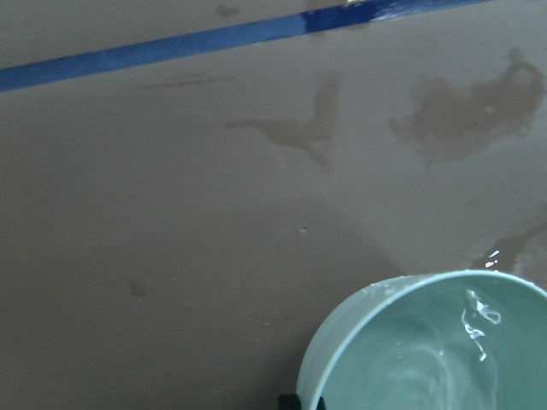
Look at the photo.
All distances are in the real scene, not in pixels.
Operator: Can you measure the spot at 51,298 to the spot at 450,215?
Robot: ~19.5 centimetres.
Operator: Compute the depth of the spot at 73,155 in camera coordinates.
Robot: ~17.7 centimetres.
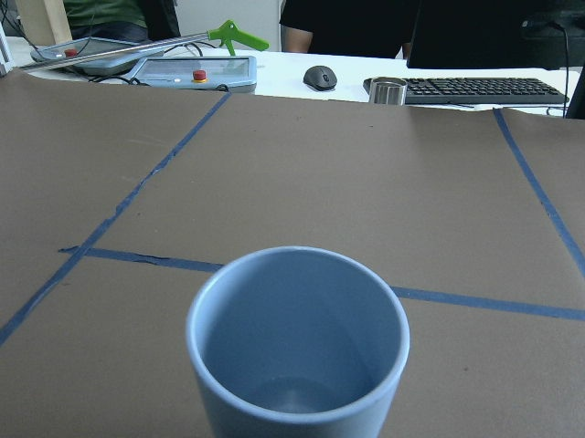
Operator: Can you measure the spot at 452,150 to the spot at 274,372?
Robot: ~39.8 centimetres.
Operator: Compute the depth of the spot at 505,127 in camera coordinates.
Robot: ~57.2 centimetres.
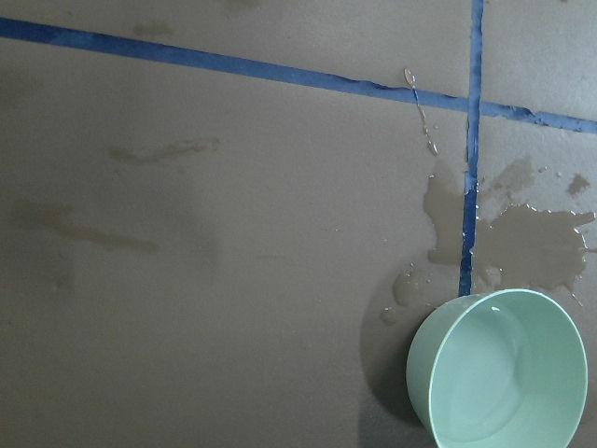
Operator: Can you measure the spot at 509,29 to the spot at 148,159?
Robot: ~27.1 centimetres.
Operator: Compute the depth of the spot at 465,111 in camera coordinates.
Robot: ~30.5 centimetres.
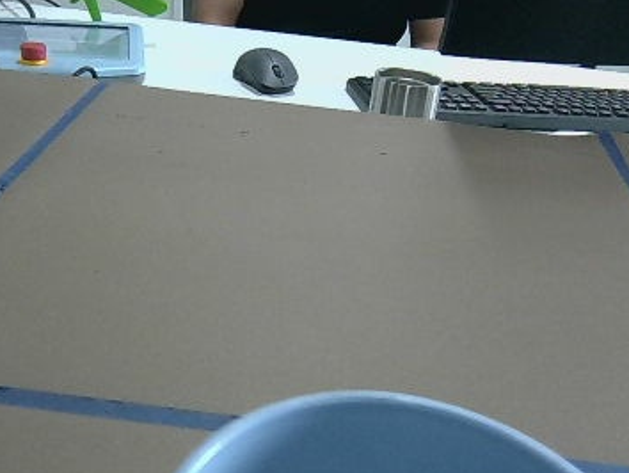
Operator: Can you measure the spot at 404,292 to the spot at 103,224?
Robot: ~16.3 centimetres.
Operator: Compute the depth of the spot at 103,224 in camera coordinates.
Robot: ~43.5 centimetres.
